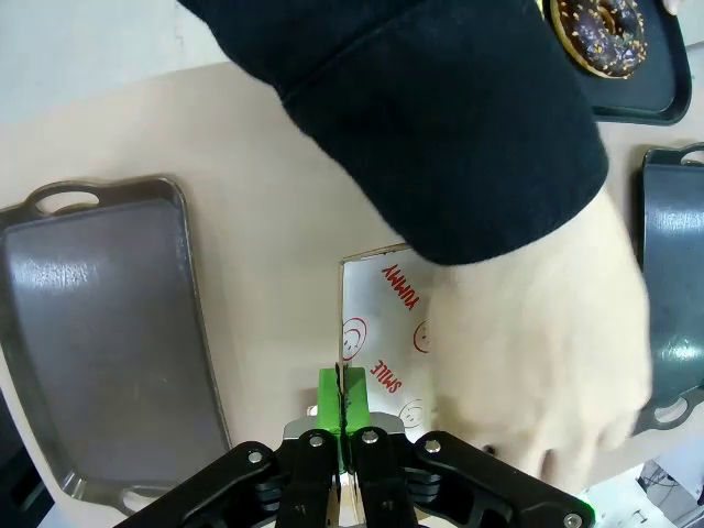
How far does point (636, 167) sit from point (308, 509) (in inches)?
19.33

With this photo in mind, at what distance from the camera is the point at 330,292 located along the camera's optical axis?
38.0cm

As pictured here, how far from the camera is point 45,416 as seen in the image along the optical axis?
15.02 inches

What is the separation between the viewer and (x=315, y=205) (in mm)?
363

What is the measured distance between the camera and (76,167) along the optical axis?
336 millimetres

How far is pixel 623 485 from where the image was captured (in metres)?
0.60

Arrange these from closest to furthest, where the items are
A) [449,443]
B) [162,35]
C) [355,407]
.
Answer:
1. [449,443]
2. [355,407]
3. [162,35]

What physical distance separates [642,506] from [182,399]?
2.758ft

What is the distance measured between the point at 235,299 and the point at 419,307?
0.813 feet

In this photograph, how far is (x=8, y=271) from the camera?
345 millimetres

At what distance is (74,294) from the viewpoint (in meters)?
0.36

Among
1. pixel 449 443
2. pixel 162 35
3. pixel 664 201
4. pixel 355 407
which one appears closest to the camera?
pixel 449 443

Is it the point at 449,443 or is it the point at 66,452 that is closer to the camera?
the point at 449,443

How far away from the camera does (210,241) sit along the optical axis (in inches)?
14.25

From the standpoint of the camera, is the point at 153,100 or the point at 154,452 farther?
the point at 154,452

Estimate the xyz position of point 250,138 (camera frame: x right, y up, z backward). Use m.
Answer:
(-0.093, 0.121, -0.346)

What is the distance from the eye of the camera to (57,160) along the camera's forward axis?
33.2cm

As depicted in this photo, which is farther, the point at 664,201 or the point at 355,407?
the point at 664,201

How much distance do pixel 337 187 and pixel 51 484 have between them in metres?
0.59

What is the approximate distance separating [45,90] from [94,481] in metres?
0.50

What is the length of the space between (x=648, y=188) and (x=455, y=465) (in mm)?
458

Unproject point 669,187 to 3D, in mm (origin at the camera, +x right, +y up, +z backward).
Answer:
(403, 103, -380)

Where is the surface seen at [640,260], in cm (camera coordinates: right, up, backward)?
(34.8, 1.1, -38.9)
